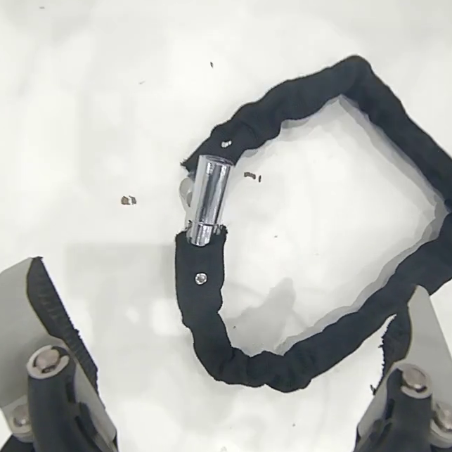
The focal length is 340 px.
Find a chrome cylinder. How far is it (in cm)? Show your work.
Pixel: (213, 170)
Endpoints: (198, 245), (216, 157)
Span in pixels = √((216 − 198)² + (245 − 157)²) = 90 px
True span ≈ 4.8 cm
Distance from the camera = focal length × true span ÷ span in pixels = 340 × 4.8 ÷ 90 = 18.1 cm
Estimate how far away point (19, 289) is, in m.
0.092
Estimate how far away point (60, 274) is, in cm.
20.1
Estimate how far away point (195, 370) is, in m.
0.214
